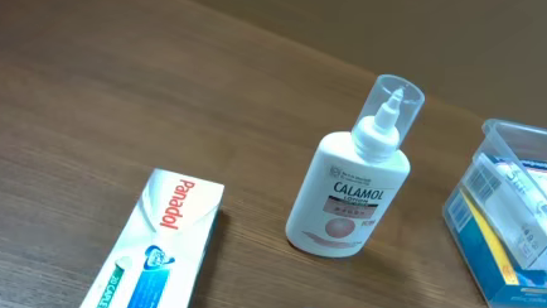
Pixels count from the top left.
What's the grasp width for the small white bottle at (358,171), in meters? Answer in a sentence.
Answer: The span of the small white bottle at (358,171) from edge to edge is 0.060 m.
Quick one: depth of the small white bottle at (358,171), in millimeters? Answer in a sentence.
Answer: The depth of the small white bottle at (358,171) is 251 mm.
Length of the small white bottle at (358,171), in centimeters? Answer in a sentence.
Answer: The longest measurement of the small white bottle at (358,171) is around 13.8 cm.
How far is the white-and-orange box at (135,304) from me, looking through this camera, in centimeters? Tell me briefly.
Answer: The depth of the white-and-orange box at (135,304) is 21.3 cm.
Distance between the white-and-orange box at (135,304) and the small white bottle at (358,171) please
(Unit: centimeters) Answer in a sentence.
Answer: In the real scene, the white-and-orange box at (135,304) and the small white bottle at (358,171) are separated by 14.6 cm, point to point.
